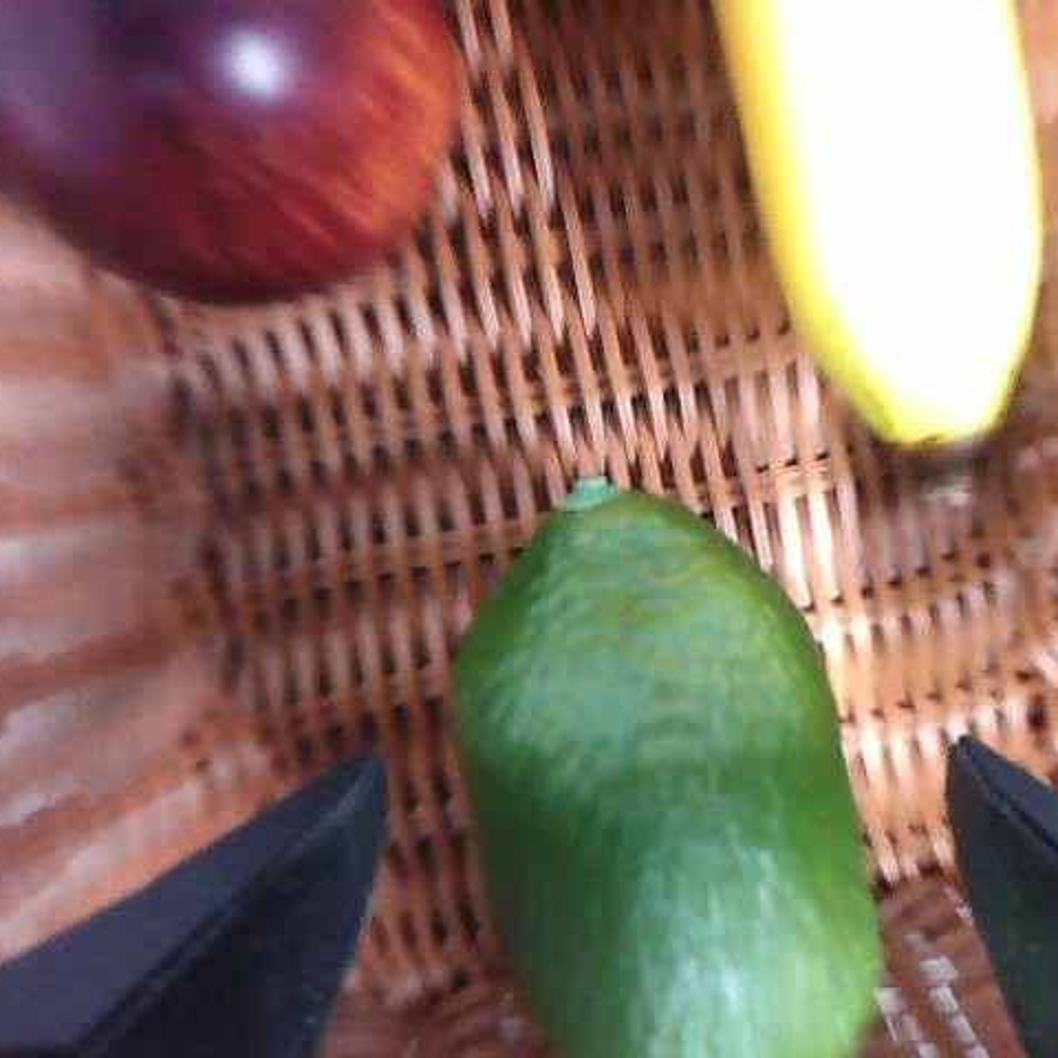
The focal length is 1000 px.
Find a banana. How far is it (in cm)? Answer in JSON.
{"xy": [887, 199], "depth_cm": 13.5}
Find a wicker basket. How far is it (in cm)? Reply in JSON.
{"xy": [613, 331], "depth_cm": 17.3}
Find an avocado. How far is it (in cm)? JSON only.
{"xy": [666, 796], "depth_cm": 11.8}
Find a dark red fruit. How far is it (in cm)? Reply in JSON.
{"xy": [195, 133], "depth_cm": 11.2}
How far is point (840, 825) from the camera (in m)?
0.127
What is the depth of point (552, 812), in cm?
12.1
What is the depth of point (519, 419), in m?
0.172
